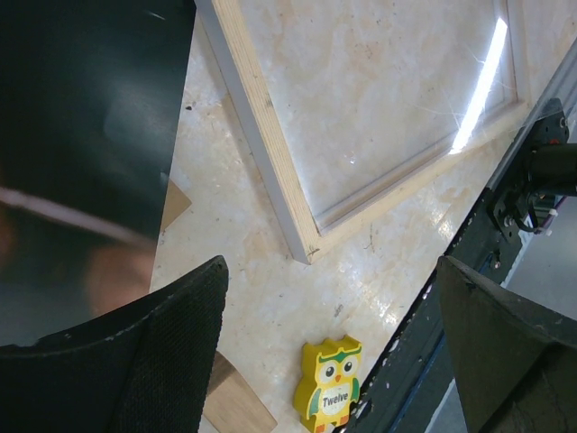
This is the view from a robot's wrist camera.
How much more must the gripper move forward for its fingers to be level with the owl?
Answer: 1.2 cm
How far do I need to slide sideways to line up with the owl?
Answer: left by 0.4 cm
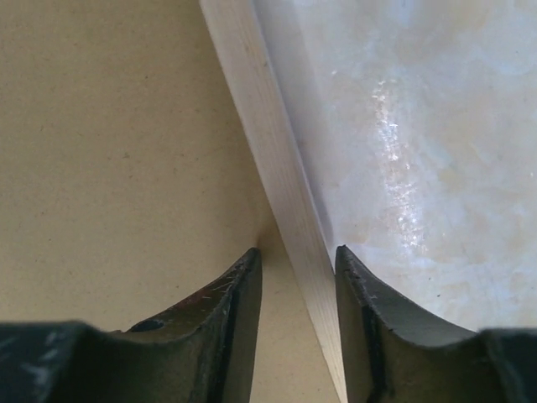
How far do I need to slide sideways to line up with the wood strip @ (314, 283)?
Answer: right by 0.7 cm
